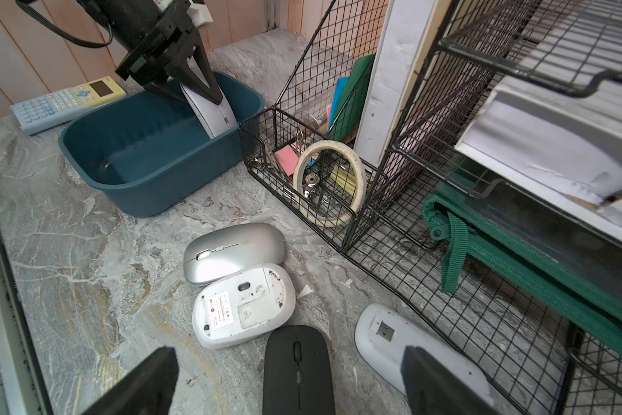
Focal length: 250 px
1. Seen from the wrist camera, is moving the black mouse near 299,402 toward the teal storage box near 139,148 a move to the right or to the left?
left
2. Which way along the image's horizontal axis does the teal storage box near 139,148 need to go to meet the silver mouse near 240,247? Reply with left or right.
right
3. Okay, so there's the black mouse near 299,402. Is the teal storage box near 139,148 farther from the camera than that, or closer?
farther
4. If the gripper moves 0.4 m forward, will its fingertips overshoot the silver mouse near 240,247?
yes
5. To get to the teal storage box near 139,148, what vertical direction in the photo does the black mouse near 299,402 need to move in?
up
